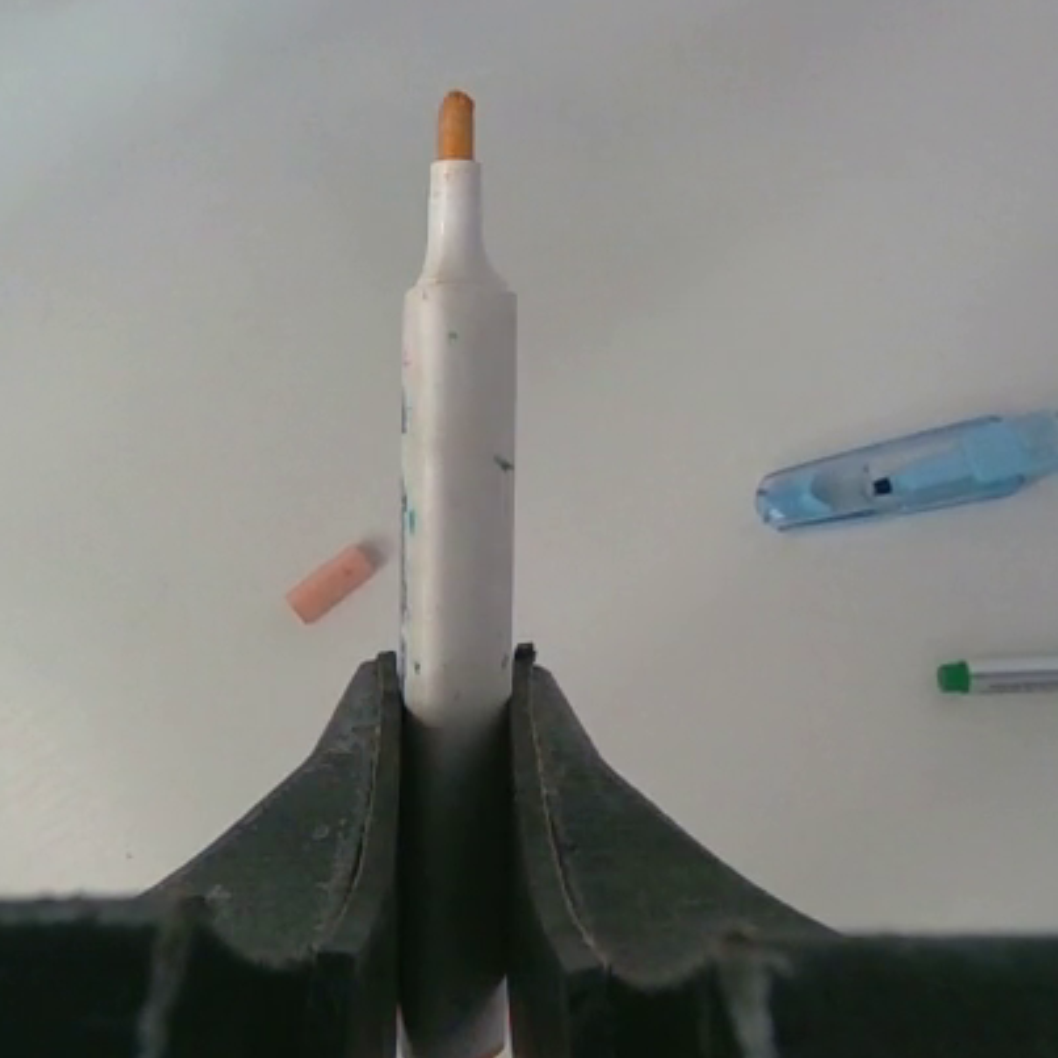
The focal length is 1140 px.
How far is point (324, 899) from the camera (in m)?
0.077
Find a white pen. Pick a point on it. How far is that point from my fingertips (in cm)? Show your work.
Where the fingertips would meet: at (462, 688), depth ~ 14.9 cm
White pen: at (460, 429), depth ~ 11.8 cm
Forward = object depth - fingertip depth = 11.8 - 14.9 = -3.1 cm
Right of the fingertips ~ 0.0 cm
Down from the fingertips ~ -3.0 cm
Total distance = sqrt(forward**2 + right**2 + down**2) = sqrt((-3.1)**2 + 0.0**2 + (-3.0)**2) = 4.3 cm
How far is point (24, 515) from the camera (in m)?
0.419
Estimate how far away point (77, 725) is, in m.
0.390
